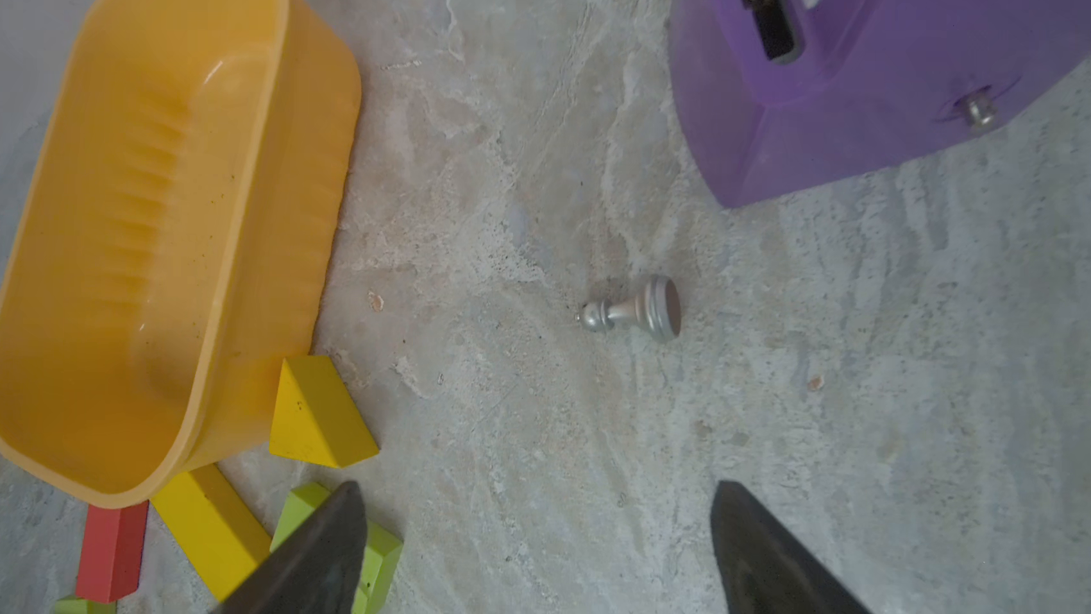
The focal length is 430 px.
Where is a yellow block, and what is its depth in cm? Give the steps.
Pixel: (319, 432)
Opposite edges: (320, 464), (336, 371)
Size in the image = √((336 − 320)² + (464 − 371)²) = 94 px
True size ≈ 4.4 cm
Distance = focal length × true size / size in the image = 430 × 4.4 / 94 = 20.1 cm
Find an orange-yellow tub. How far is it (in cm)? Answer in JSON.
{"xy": [165, 274], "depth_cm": 28.4}
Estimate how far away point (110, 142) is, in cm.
26.5
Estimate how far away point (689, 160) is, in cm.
18.9
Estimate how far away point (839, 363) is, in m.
0.160
